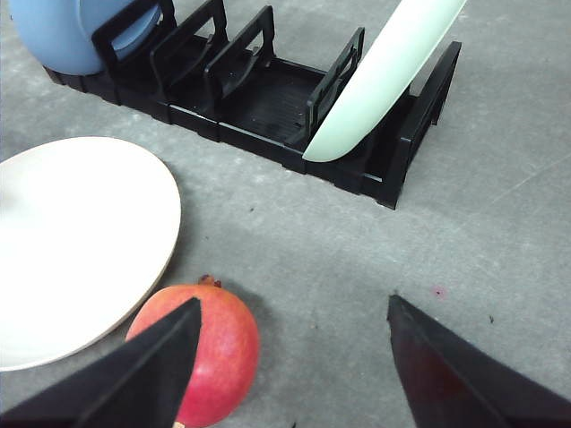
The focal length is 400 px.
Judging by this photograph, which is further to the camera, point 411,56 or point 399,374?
point 411,56

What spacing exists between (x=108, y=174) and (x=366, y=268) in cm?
23.9

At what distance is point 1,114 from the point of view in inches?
16.89

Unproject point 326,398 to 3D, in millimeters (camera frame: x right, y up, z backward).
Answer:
(26, -115, -255)

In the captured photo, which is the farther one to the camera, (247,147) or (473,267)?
(247,147)

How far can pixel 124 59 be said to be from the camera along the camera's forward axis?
0.416 m

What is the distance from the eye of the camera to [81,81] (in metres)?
0.422

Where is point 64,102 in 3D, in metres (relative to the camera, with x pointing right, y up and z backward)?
(-0.232, 0.117, -0.431)

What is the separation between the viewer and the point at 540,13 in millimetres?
456

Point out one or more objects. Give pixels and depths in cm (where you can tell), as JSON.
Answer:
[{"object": "pomegranate", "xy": [201, 357]}, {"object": "rack", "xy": [267, 97], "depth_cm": 40.5}, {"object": "white plate", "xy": [71, 241], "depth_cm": 33.6}]

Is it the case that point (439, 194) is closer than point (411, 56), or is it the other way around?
point (411, 56)

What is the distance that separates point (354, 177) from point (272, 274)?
10.2 centimetres

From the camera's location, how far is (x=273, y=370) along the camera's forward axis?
0.876 ft

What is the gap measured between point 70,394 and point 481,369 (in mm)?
79

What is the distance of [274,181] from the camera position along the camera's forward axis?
0.354 meters

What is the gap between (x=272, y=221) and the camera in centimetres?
33.0

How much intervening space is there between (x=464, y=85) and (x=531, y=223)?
0.535ft

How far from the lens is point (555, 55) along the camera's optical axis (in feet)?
1.362
